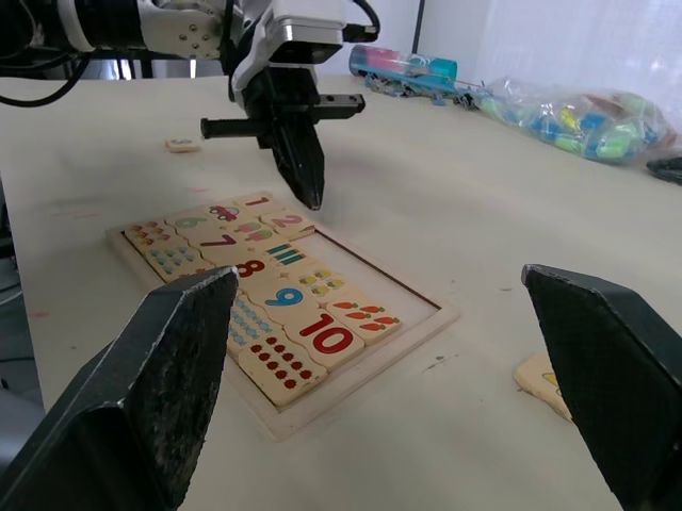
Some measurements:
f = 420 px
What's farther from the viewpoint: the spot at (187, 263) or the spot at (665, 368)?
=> spot at (187, 263)
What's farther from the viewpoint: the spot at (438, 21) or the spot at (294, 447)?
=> spot at (438, 21)
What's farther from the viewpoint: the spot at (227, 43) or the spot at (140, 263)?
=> spot at (227, 43)
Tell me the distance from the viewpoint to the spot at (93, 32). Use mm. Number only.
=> 321
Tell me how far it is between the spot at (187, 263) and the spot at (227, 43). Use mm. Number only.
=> 189
